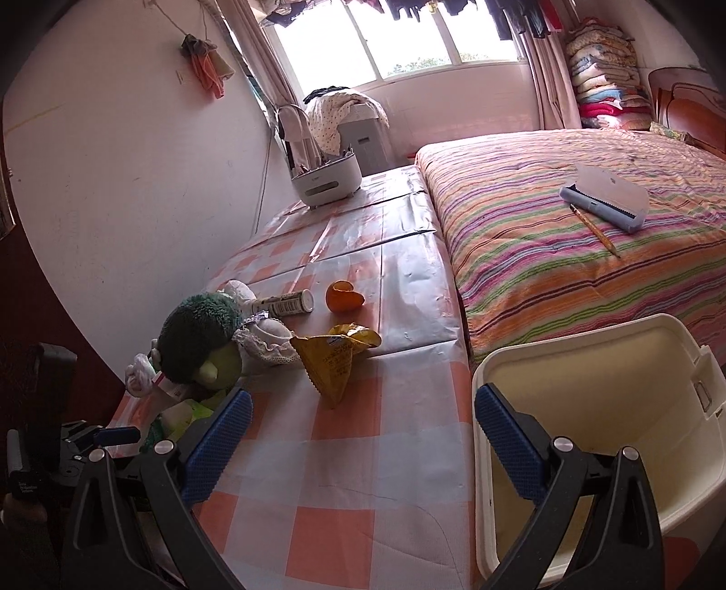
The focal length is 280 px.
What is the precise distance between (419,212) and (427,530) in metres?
0.494

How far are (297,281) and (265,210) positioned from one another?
102.6cm

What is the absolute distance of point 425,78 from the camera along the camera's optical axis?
1859 millimetres

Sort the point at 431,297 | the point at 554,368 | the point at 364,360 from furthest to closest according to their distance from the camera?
the point at 431,297 → the point at 364,360 → the point at 554,368

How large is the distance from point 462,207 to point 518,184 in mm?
139

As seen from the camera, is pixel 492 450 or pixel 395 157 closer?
pixel 492 450

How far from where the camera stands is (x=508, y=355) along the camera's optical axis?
7.42 inches

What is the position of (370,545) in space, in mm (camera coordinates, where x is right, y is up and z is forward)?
(4, -140, 121)

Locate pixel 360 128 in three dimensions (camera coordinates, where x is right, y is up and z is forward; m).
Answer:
(-0.016, 1.356, 1.787)

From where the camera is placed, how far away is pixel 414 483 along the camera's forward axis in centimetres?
14.8

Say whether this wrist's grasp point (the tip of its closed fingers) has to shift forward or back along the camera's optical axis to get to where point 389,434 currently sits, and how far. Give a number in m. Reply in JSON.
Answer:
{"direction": "forward", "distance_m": 0.055}

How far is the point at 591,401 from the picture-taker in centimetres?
17.6

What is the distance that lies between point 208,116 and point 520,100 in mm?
2625

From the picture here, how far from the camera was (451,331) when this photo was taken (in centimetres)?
24.2

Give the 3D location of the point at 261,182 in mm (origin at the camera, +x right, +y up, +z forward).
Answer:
(-526, 657, 1275)

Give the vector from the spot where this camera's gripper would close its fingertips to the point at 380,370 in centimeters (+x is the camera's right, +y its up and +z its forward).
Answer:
(1.3, -1.6, 10.7)

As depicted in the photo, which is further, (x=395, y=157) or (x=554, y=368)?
(x=395, y=157)

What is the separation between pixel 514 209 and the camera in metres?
0.375

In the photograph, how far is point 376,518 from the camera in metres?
0.136

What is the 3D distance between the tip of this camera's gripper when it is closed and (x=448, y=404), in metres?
0.088

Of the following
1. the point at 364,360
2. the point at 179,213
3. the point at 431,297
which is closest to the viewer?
the point at 364,360

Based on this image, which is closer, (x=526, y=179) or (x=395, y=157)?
(x=526, y=179)

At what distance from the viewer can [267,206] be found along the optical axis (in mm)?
1295

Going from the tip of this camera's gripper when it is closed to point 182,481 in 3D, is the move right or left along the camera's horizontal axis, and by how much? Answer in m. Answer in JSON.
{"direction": "left", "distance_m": 0.054}

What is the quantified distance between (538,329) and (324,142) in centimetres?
206.7

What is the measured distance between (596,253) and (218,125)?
142.3cm

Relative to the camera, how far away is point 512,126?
6.501 feet
